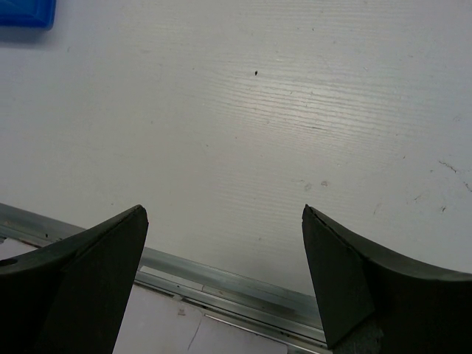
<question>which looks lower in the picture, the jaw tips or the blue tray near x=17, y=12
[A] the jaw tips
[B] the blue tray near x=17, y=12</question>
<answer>[A]</answer>
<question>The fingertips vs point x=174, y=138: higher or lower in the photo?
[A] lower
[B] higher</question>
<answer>[A]</answer>
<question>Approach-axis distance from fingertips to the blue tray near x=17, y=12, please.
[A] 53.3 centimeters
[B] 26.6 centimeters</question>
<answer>[B]</answer>
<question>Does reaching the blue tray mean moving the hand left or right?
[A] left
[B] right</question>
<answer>[A]</answer>
